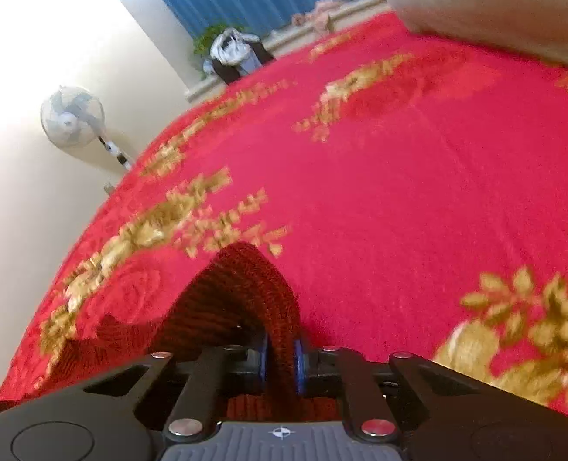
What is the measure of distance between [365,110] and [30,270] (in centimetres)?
179.8

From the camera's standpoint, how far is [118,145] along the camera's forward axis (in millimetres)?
2012

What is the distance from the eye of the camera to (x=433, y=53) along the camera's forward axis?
0.53 metres

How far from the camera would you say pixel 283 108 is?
671 millimetres

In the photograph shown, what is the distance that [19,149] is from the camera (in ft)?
4.83

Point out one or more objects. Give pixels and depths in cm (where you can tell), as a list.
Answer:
- red bedspread (395, 207): 27.5 cm
- pale pillow (517, 11)

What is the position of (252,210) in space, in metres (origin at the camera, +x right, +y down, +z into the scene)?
(-0.038, -0.025, 0.402)

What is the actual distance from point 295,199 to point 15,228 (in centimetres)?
178.2

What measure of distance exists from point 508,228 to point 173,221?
473 mm

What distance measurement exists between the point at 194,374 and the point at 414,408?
0.06 meters

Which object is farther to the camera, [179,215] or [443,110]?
[179,215]

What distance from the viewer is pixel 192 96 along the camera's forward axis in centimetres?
192.6

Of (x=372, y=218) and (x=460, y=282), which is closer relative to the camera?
(x=460, y=282)

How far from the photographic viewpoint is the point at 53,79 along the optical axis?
1.69 metres

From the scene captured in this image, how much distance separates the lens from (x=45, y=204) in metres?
1.58

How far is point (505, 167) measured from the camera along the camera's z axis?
23.9cm

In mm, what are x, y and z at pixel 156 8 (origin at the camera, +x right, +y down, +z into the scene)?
(-930, -1681, 1886)

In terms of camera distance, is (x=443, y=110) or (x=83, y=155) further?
(x=83, y=155)
